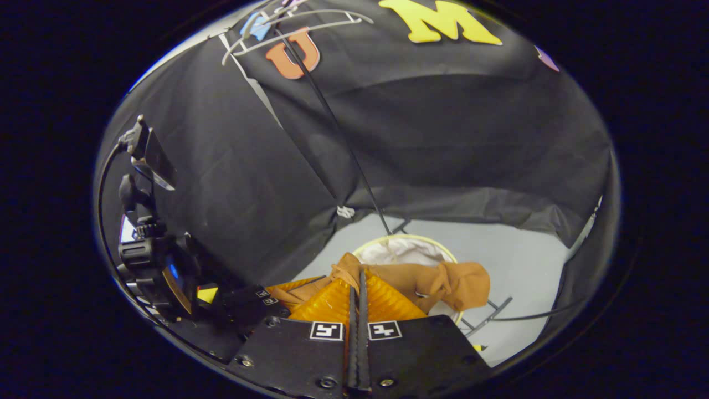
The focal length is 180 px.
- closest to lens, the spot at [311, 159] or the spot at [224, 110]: The spot at [224, 110]
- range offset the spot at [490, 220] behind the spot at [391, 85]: 16.0cm
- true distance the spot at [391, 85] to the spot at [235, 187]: 97.6cm
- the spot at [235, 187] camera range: 85.8cm
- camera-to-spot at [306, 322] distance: 6.7cm
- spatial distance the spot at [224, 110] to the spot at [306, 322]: 99.6cm
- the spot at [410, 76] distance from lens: 43.8cm
